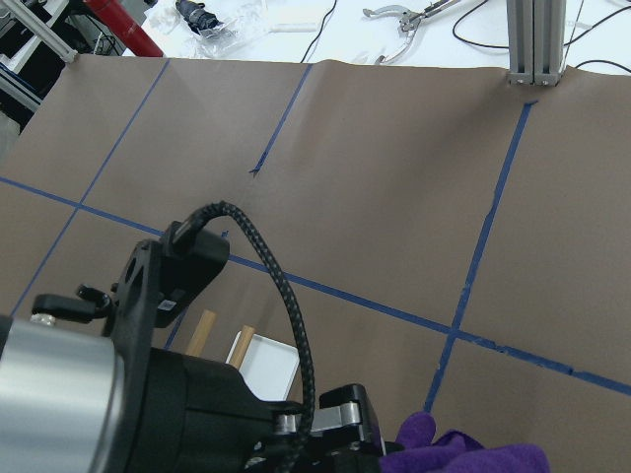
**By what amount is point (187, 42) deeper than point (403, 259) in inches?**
24.2 inches

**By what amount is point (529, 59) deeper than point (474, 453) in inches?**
12.1 inches

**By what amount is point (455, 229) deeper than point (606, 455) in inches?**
6.5 inches

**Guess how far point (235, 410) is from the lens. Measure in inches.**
9.4 inches

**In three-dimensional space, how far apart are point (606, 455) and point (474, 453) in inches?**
9.3 inches

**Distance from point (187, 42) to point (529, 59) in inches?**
36.7 inches

